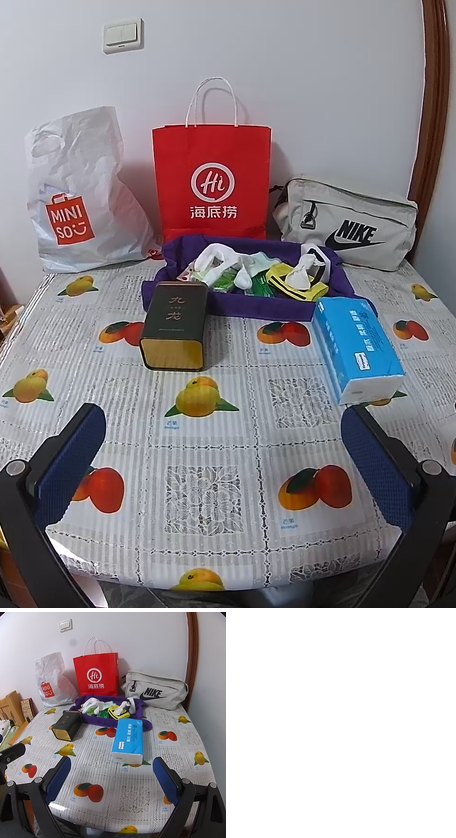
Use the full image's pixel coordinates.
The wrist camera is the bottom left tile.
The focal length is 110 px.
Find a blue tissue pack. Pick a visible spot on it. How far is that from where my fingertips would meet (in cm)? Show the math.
Where the fingertips would meet: at (112, 757), depth ≈ 12.9 cm
Blue tissue pack: at (128, 739), depth ≈ 32.2 cm
Ahead = object depth - fingertip depth = 32.2 - 12.9 = 19.3 cm
Right of the fingertips ≈ 4.8 cm
Down from the fingertips ≈ -0.2 cm
Distance = √(ahead² + right² + down²) = √(19.3² + 4.8² + (-0.2)²) = 19.9 cm
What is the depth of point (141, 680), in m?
0.527
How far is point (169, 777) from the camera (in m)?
0.075
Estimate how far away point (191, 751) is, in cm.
32.9
